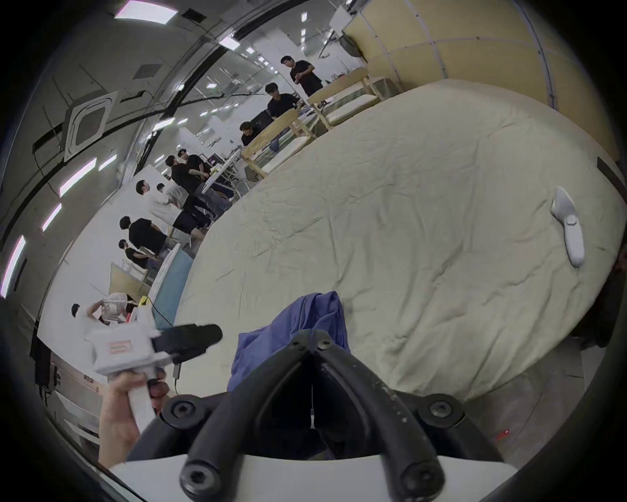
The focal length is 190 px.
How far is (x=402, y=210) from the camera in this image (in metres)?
0.336

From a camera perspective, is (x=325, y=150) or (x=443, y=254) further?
(x=325, y=150)

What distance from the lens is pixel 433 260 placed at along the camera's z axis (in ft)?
0.818

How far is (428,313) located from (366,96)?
174.5 centimetres

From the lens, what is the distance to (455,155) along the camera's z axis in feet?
1.026

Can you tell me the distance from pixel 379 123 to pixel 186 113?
860.3cm

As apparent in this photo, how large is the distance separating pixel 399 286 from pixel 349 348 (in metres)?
0.123

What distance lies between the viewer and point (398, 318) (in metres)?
0.239

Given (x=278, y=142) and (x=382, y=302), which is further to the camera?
(x=278, y=142)

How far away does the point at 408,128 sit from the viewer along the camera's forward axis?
0.478m

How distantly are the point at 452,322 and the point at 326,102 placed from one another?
2.291m

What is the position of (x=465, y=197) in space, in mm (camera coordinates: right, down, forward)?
(280, -100, 258)

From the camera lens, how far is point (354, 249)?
0.359m

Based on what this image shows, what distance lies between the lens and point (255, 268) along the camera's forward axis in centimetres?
54.1

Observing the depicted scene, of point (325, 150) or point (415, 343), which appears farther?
point (325, 150)

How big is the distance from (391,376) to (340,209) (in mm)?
374

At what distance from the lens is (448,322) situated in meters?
0.191

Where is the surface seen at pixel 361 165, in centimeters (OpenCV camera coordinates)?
(14.4, -25.6, 50.5)

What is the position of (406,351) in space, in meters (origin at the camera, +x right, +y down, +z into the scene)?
(0.123, 0.133, 0.203)

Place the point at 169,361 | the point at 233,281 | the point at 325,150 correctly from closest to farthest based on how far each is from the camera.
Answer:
the point at 169,361 < the point at 233,281 < the point at 325,150

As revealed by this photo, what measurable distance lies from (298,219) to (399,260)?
0.337 metres

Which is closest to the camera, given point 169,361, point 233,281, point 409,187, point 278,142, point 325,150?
point 169,361

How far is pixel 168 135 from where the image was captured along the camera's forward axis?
5.075 metres
